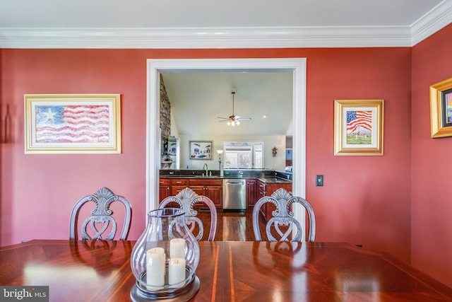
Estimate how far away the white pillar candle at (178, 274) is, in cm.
84.2
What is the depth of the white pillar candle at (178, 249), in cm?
91.3
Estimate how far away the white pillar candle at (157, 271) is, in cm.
82.9
